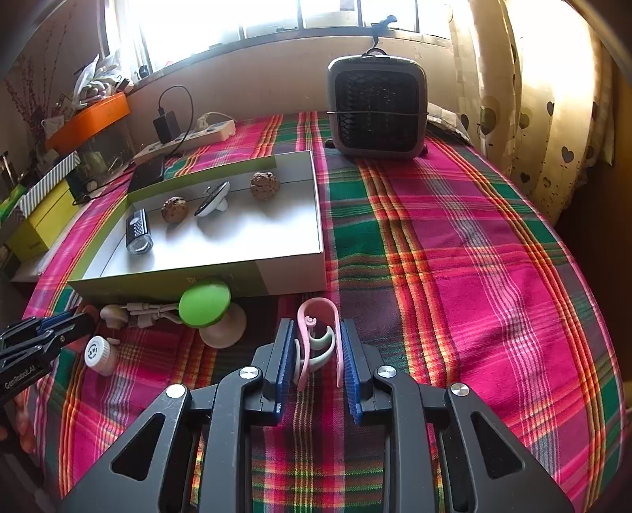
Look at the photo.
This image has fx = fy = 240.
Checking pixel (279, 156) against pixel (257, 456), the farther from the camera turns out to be pixel (279, 156).
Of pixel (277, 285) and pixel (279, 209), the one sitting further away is pixel (279, 209).
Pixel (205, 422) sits 2.5 inches from the camera.
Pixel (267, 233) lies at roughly 7.9 inches from the camera.
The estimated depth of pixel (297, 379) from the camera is 4.2 inches.
